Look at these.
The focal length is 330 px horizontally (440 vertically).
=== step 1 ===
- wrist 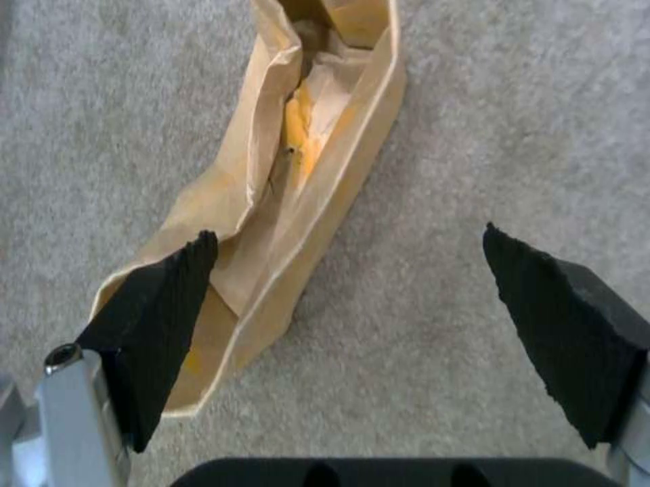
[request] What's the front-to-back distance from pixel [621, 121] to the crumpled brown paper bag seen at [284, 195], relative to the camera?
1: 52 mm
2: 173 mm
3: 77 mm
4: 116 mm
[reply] 1
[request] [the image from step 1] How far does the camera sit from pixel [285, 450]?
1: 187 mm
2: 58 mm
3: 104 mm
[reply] 1
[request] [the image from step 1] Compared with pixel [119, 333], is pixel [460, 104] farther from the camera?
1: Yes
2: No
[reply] 1
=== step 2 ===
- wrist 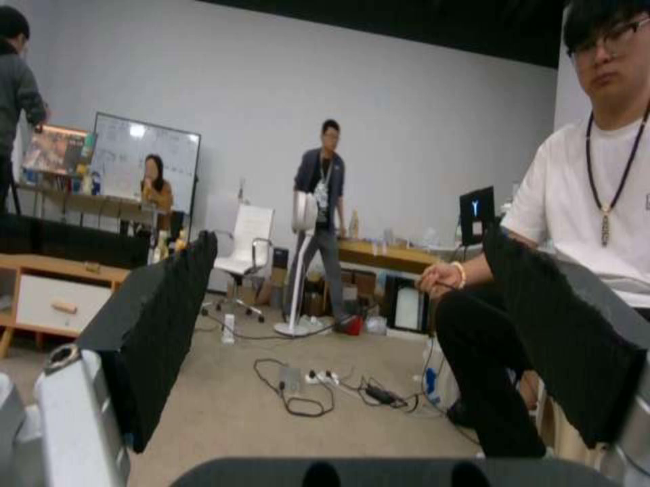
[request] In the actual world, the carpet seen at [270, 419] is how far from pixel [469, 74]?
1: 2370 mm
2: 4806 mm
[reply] 2
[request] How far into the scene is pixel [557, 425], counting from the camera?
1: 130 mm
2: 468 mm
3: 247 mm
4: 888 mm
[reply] 4
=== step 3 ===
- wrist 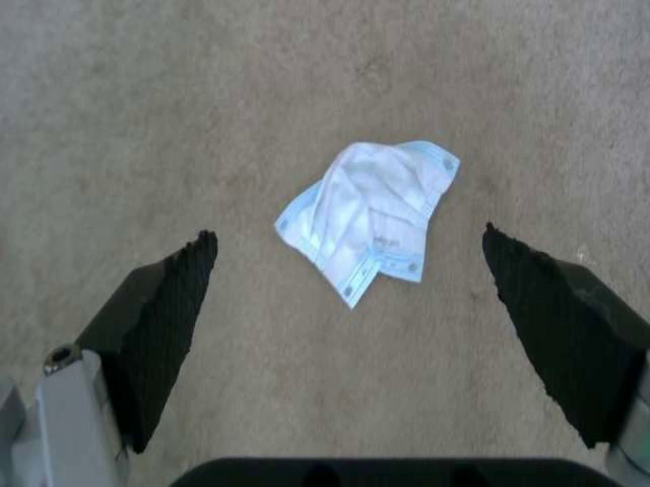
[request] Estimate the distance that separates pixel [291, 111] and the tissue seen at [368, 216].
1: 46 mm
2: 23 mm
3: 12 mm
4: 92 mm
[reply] 4
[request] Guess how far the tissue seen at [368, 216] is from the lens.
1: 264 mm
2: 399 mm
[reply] 1
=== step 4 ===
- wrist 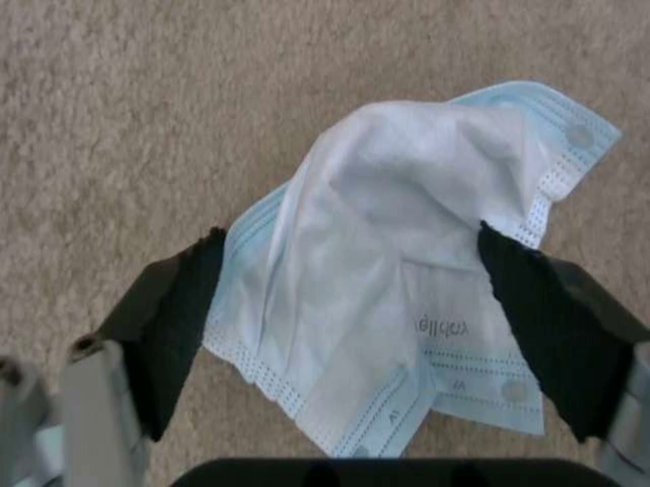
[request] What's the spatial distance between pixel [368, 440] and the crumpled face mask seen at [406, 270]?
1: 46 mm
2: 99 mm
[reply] 1
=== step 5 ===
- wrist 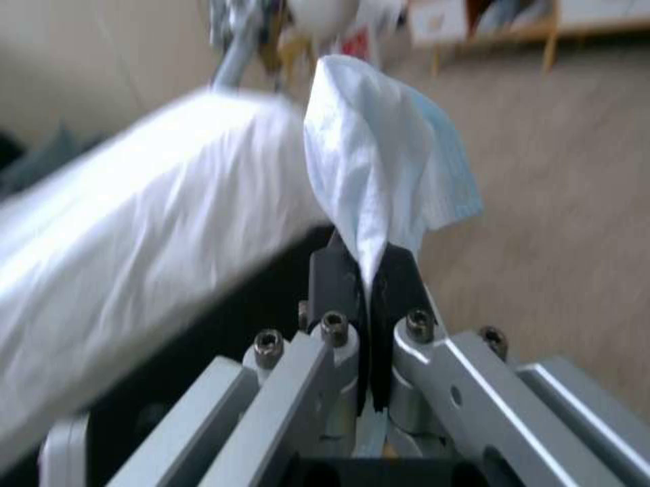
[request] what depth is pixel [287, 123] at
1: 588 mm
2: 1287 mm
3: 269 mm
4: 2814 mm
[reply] 1
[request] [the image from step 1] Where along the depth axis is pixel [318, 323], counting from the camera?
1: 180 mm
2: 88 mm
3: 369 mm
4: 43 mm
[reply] 1
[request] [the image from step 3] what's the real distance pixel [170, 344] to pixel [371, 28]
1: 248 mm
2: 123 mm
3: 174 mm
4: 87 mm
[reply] 1
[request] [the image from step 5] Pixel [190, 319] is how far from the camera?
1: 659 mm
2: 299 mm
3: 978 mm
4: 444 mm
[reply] 1
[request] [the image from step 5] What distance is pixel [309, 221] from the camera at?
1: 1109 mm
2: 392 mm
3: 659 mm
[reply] 3
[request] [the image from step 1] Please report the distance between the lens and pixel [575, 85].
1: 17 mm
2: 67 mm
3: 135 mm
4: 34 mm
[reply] 3
